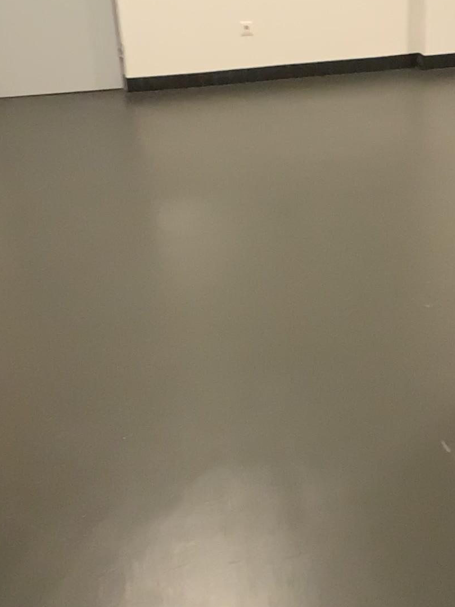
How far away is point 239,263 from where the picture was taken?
3.33 metres

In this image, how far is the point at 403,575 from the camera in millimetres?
1871

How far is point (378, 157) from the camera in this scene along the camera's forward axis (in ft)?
14.2

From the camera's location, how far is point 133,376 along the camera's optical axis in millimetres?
2667

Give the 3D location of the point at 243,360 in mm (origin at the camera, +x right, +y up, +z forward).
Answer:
(49, -171, 2702)

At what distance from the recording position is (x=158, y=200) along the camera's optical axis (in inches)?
159

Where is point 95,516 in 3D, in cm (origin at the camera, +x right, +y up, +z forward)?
(-31, -50, 213)

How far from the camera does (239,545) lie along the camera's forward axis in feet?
6.57

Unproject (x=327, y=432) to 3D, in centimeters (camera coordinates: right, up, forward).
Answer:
(27, -34, 235)

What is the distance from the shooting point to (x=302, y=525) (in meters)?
2.04

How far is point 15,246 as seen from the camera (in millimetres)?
3651

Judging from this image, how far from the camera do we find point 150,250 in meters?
3.51
